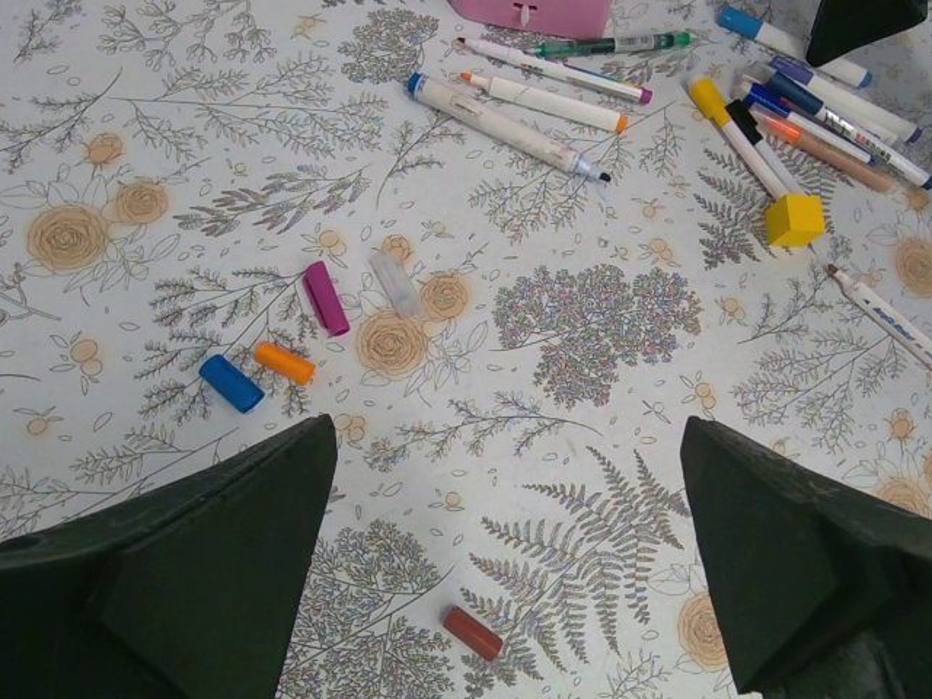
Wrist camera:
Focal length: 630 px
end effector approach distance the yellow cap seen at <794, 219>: 24 centimetres
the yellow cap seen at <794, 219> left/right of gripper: right
